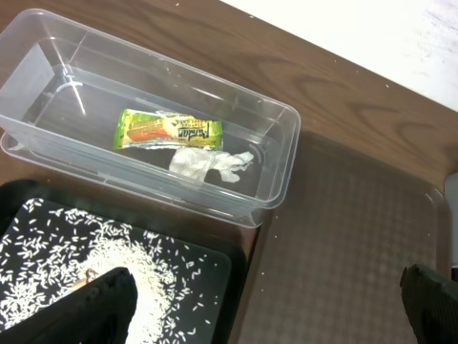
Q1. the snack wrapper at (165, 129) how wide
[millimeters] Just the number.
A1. 50

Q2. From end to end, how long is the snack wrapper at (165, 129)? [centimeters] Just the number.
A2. 13.4

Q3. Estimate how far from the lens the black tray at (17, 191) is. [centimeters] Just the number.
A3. 34.4

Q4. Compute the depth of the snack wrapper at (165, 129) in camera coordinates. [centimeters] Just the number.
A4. 41.0

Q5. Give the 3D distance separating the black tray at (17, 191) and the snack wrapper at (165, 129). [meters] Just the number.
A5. 0.178

